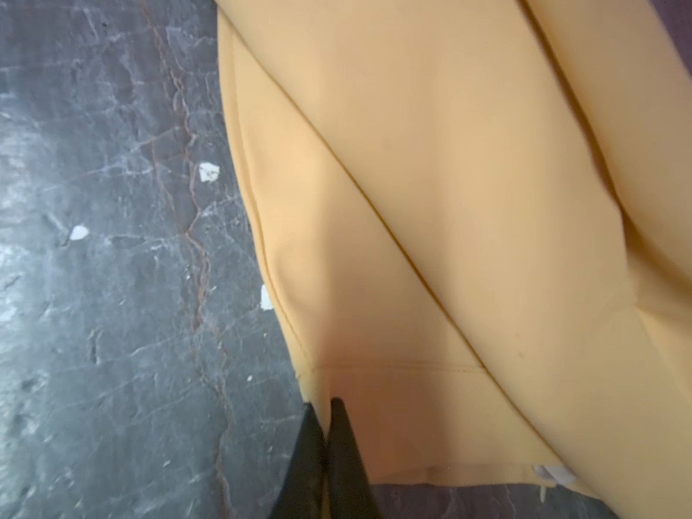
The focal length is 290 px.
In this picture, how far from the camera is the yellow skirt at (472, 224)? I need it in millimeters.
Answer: 128
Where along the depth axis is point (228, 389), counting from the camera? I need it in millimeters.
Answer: 101
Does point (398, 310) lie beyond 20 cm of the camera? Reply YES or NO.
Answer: NO
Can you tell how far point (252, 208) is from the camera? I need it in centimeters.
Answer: 10.6
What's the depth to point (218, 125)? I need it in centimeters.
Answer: 10.5
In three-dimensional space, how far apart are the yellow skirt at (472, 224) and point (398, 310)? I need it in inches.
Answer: 1.8
